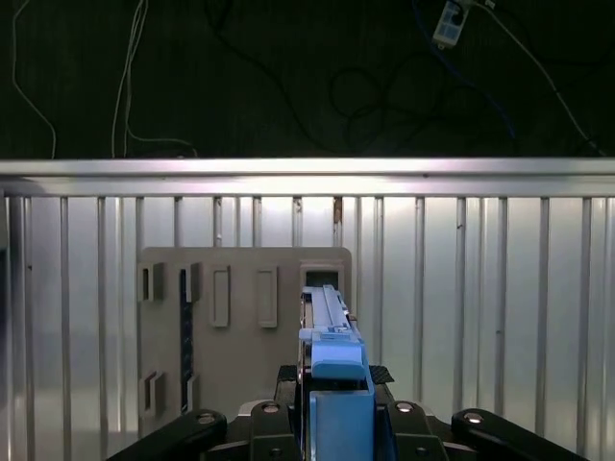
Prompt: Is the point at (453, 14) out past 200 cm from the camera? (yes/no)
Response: No.

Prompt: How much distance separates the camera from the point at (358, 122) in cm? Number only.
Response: 119.1

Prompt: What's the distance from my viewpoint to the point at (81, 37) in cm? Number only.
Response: 123.7

